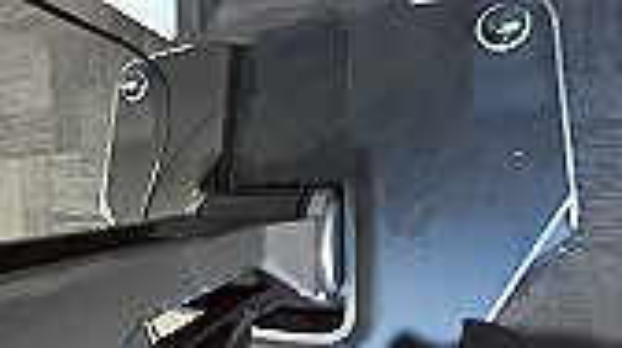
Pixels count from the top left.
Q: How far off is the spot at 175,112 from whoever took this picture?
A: Approx. 51.3 cm
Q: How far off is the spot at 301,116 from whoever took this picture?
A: Approx. 47.5 cm
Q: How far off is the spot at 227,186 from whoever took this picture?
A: Approx. 47.6 cm
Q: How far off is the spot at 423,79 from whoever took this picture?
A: Approx. 39.4 cm
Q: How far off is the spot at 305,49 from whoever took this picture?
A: Approx. 50.3 cm
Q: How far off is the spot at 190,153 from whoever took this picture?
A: Approx. 49.1 cm
